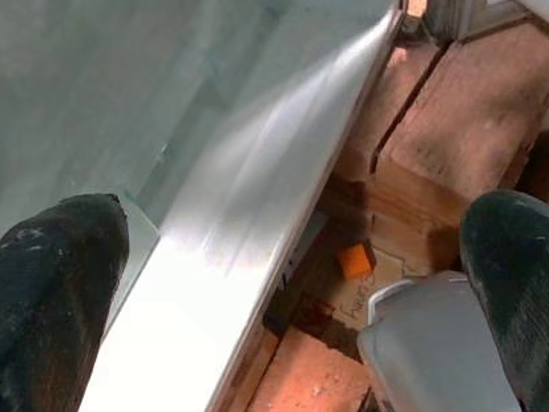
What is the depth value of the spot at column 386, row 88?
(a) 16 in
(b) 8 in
(a) 16 in

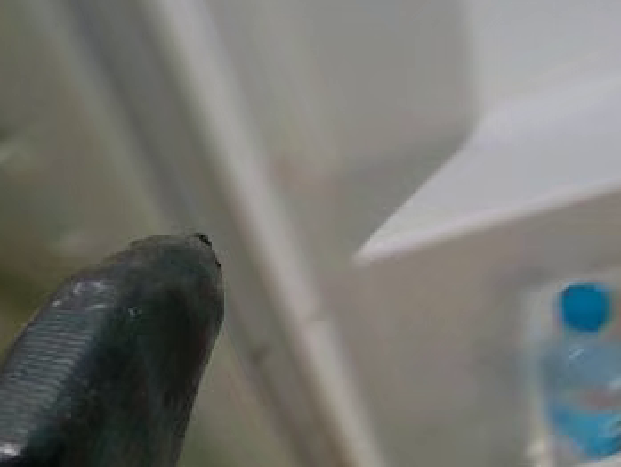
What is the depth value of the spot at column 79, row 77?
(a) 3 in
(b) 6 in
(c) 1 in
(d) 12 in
(d) 12 in

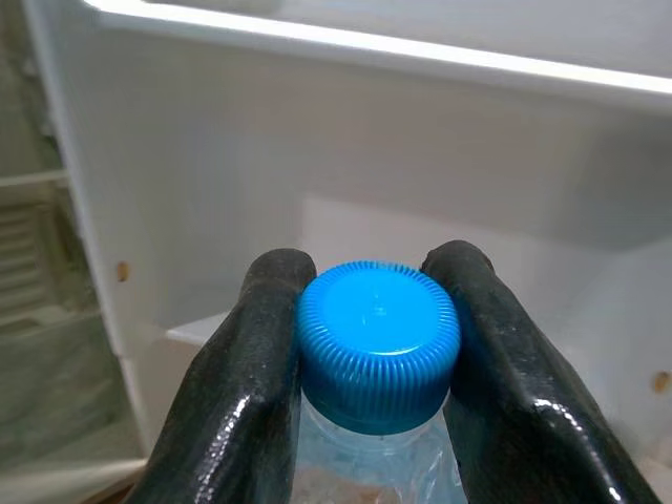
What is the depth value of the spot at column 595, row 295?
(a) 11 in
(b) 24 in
(a) 11 in

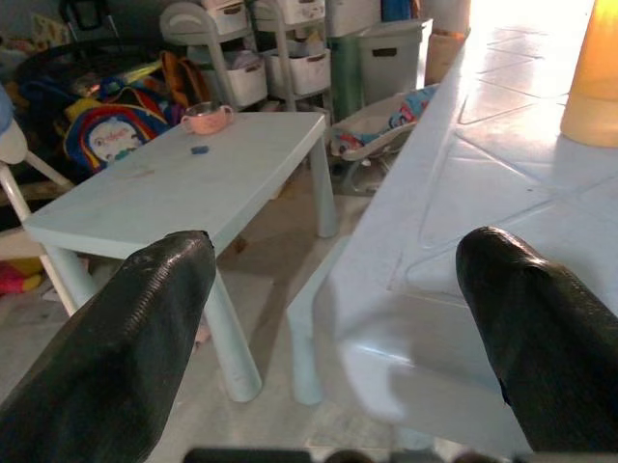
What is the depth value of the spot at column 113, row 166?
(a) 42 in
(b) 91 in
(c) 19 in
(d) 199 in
(a) 42 in

